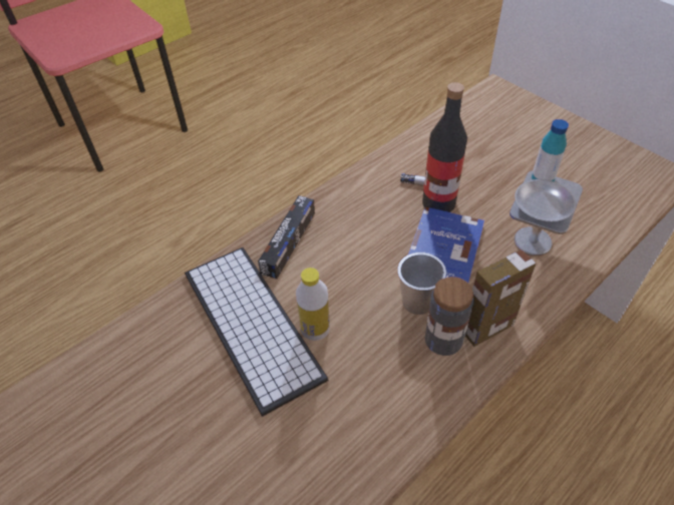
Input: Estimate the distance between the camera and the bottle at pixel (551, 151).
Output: 109.0 cm.
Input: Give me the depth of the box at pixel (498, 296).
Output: 96.7 cm.
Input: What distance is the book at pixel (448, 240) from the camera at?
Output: 121.7 cm.
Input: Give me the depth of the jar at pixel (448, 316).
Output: 95.7 cm.
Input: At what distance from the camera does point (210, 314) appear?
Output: 111.5 cm.
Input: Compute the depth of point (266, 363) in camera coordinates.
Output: 103.9 cm.
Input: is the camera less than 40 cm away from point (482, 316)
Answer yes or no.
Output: No.
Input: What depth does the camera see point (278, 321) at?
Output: 109.7 cm.
